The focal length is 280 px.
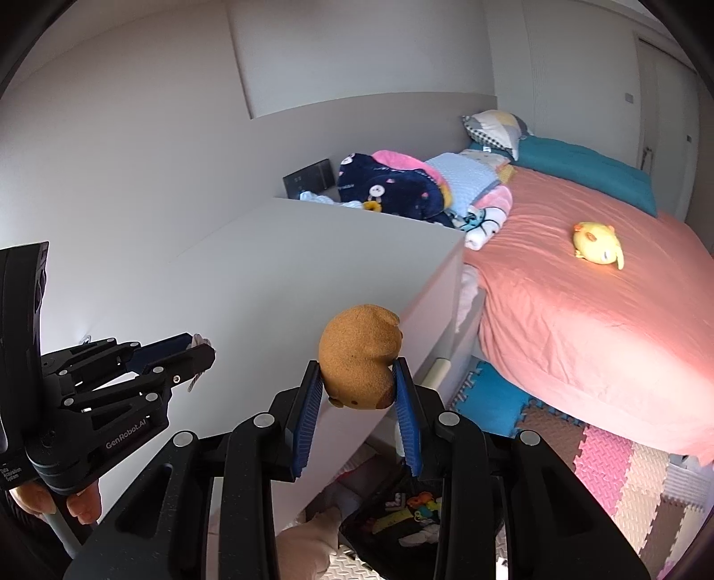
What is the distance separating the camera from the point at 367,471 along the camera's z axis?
783 millimetres

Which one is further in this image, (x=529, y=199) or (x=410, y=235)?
(x=529, y=199)

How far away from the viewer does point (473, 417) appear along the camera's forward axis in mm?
866

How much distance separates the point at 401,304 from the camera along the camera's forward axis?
293mm

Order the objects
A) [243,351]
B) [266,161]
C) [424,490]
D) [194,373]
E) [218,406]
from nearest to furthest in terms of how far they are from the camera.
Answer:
1. [194,373]
2. [218,406]
3. [243,351]
4. [266,161]
5. [424,490]

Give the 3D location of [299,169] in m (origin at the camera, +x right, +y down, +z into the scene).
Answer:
(-0.156, -0.355, 0.673)

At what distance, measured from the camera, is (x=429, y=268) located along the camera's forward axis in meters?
0.333

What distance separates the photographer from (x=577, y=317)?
571mm

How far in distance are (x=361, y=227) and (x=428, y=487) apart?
77.1cm

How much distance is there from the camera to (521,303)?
0.675 metres

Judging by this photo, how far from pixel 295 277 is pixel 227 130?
1.387ft

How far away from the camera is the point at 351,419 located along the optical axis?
28.3 centimetres

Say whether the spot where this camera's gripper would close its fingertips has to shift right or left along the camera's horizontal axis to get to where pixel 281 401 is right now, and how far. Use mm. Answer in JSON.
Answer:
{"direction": "left", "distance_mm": 28}

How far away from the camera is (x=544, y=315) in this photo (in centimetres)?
63.6

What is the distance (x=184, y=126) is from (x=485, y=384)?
123.0 centimetres

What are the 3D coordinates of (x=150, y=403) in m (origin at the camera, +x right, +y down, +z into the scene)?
(-0.096, 0.048, 0.093)

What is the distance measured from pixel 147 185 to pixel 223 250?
0.227m

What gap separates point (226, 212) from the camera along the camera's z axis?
565 mm

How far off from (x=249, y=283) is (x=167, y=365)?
9.89 inches

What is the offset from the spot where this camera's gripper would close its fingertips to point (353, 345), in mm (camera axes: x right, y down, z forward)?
(-3, -19, -23)

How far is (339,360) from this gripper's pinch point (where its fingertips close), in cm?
2.9

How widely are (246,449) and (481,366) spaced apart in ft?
3.637

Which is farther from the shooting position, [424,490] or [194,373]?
[424,490]

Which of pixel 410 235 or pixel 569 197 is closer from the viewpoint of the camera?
pixel 410 235

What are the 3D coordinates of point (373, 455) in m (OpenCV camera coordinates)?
(0.054, 0.515, 0.810)

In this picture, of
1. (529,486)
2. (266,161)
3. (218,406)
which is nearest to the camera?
(529,486)

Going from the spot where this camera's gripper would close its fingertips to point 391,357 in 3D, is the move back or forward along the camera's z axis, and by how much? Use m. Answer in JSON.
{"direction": "back", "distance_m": 0.020}
